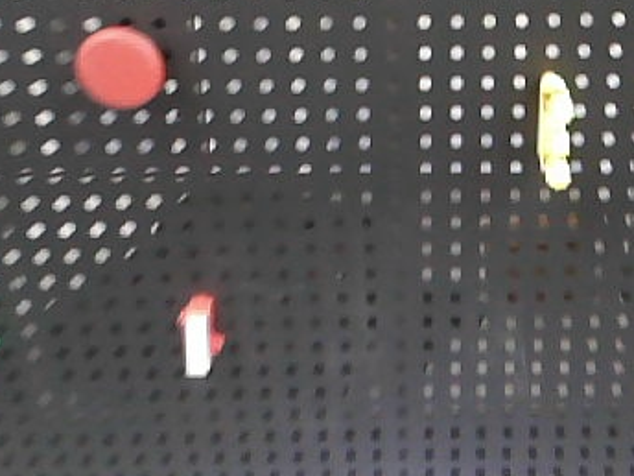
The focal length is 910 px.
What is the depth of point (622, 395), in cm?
54.2
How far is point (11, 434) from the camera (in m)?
0.549
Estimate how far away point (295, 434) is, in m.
0.552
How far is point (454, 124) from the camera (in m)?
0.469
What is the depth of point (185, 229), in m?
0.487
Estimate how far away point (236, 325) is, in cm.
51.6
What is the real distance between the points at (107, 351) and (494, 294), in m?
0.227
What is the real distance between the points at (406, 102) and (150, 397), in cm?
24.1
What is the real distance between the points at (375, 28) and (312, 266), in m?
0.139
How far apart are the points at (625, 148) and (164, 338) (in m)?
0.280
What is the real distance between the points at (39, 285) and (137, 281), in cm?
5.4
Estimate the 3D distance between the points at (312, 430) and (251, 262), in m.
0.120
